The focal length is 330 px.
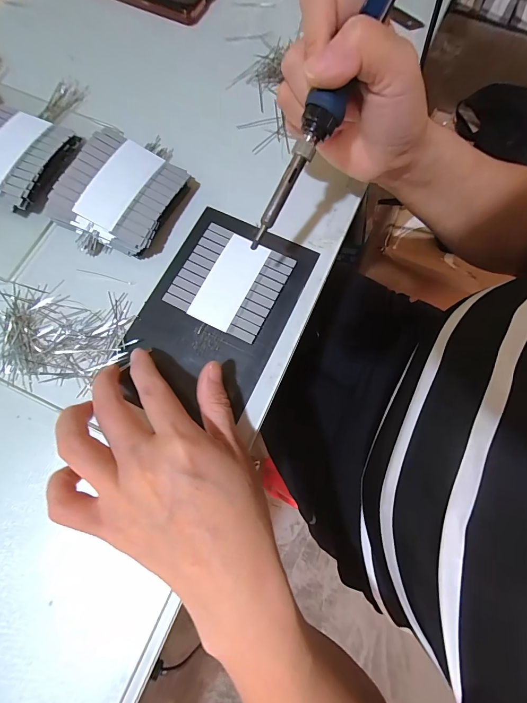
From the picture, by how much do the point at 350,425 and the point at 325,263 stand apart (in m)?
0.256

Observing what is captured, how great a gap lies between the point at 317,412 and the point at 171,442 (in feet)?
1.019

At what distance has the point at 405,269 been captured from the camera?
1.819 feet

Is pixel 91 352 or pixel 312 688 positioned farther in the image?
pixel 91 352

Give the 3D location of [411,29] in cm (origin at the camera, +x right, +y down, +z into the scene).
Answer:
(15.4, -33.3, 33.8)

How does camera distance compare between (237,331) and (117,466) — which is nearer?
(117,466)

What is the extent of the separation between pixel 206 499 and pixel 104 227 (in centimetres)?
21.1

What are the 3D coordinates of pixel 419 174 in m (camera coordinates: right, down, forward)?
(0.113, -0.128, 0.237)

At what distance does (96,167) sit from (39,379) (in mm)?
168

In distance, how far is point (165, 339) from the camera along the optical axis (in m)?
0.247

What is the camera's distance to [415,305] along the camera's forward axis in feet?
1.507

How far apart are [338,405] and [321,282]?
0.237 meters

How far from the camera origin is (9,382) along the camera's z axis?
236 millimetres

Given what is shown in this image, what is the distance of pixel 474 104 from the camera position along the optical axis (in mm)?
545

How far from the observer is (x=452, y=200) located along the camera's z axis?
261 millimetres

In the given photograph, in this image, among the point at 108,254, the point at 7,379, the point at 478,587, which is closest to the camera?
the point at 478,587

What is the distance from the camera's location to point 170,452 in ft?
0.561

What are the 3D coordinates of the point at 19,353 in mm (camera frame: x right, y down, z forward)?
(-180, 2, 241)

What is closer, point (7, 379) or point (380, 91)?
point (380, 91)

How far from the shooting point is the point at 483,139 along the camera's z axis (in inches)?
22.06

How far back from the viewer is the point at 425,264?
1.759 ft

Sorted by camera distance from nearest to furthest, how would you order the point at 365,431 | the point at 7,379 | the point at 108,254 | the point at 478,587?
1. the point at 478,587
2. the point at 7,379
3. the point at 108,254
4. the point at 365,431

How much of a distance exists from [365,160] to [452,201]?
0.090 metres
